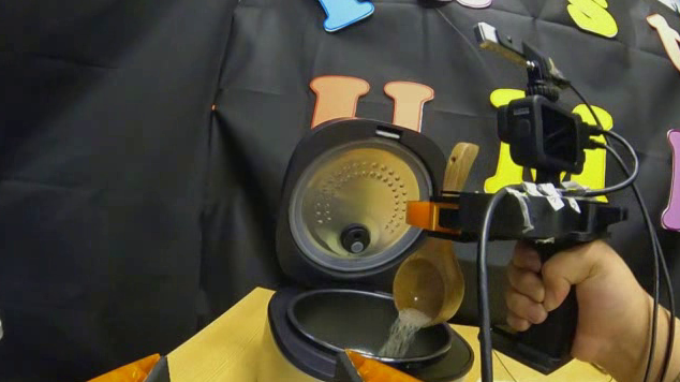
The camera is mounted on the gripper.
Of the two, the point at (260,381) and the point at (498,28), the farther is the point at (498,28).
The point at (270,75) has a depth from the camera of 898 millimetres.
Relative to the camera, the point at (344,192) sits at a depth of 426 millimetres.
